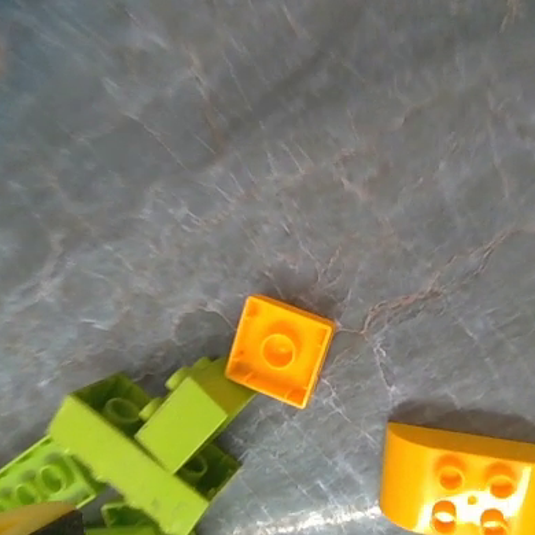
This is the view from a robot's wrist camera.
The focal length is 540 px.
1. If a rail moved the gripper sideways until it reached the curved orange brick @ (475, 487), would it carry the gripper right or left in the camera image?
right
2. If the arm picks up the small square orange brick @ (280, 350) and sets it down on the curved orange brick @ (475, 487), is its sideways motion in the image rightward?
yes
